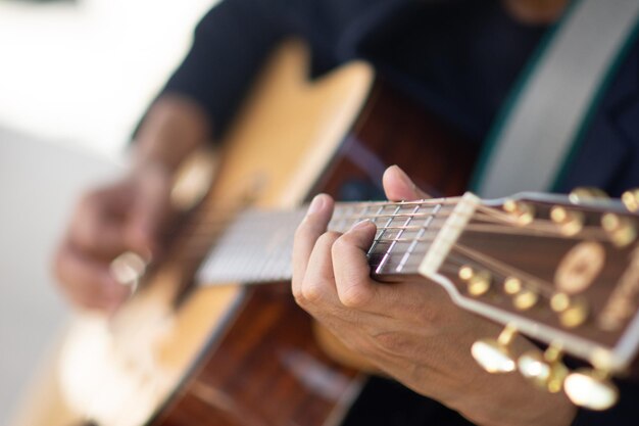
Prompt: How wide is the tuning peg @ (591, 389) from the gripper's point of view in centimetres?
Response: 1.9

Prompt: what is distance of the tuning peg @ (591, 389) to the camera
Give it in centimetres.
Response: 58.0

